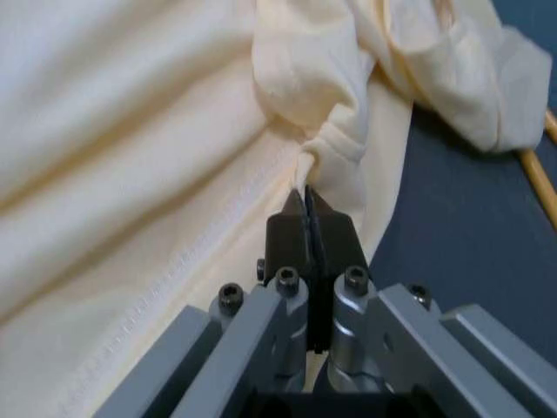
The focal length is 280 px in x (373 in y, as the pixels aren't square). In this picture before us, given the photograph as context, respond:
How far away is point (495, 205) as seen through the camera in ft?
0.706

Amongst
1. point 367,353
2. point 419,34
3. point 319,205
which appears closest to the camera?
point 367,353

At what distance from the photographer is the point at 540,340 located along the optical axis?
0.190 metres

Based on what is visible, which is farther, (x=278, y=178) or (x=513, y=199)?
(x=513, y=199)

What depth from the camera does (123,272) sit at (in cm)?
12.8

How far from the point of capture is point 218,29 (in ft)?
0.482

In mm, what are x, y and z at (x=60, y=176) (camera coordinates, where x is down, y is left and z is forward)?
(-10, 94, 124)

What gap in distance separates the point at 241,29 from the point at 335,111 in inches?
2.39

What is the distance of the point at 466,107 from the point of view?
0.194m

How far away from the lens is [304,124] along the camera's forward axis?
156 millimetres

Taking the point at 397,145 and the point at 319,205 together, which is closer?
the point at 319,205

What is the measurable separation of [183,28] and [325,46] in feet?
0.240

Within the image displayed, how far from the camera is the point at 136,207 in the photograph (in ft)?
0.420

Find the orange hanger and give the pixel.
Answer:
(539, 178)

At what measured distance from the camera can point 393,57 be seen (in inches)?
7.30

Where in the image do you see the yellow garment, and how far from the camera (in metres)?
(156, 131), 0.138 metres

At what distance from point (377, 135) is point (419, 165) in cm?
4.4

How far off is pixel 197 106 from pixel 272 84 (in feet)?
0.133

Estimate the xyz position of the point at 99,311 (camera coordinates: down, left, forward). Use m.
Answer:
(0.034, 0.076, 0.122)
